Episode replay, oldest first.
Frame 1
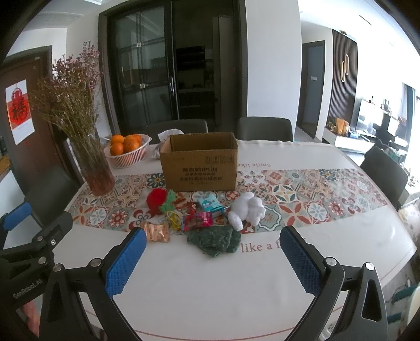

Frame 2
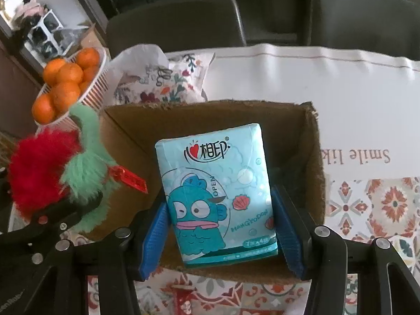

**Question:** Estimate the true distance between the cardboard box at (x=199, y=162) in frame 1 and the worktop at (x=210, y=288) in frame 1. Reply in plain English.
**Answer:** About 13.3 in.

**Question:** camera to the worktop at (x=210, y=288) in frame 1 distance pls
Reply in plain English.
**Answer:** Depth: 11.5 in.

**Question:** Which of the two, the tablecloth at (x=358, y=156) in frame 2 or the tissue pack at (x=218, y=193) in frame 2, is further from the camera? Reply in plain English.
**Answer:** I'd go with the tablecloth.

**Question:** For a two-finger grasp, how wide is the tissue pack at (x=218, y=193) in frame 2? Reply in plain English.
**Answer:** The tissue pack at (x=218, y=193) in frame 2: about 2.0 in.

